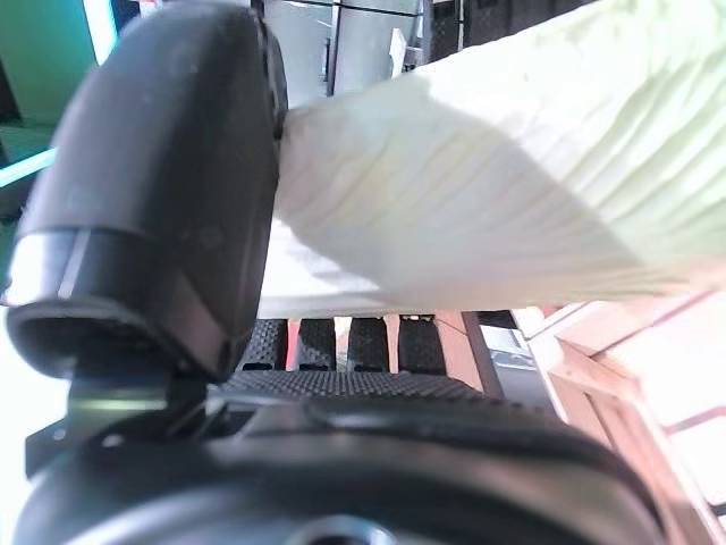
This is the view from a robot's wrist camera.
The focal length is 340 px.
The scene depth at pixel (120, 175) is 5.0cm.
Of pixel (74, 267) and pixel (300, 166), the more remote from the camera is pixel (300, 166).
In this image, the depth of pixel (136, 307) is roughly 4.6cm.
